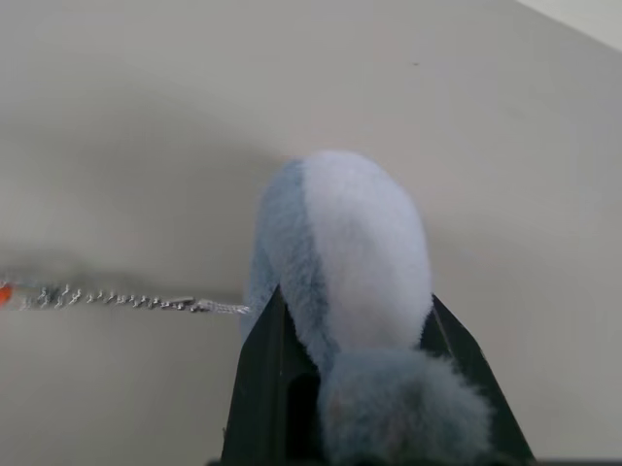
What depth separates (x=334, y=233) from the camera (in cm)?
6.8

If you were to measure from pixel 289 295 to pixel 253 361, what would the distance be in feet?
0.041

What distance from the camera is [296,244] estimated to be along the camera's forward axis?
70 mm

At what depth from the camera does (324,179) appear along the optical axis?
0.247ft

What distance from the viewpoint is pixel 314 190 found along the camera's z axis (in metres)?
0.074

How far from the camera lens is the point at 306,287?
0.217 ft

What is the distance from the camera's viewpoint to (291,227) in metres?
0.072

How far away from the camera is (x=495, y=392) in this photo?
0.201 ft

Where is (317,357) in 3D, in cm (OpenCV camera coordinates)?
(0.2, 2.0, 6.2)

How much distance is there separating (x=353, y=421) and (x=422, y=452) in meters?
0.011

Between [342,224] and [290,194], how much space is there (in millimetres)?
14

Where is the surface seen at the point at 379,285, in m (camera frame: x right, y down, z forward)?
(0.012, 0.009, 0.063)

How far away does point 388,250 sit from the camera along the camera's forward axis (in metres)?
0.067

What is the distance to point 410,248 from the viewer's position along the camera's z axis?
0.069 metres

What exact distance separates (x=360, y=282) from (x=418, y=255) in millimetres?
14

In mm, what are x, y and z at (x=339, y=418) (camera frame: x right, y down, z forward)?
(5, 28, 57)

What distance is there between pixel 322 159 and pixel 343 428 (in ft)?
0.174
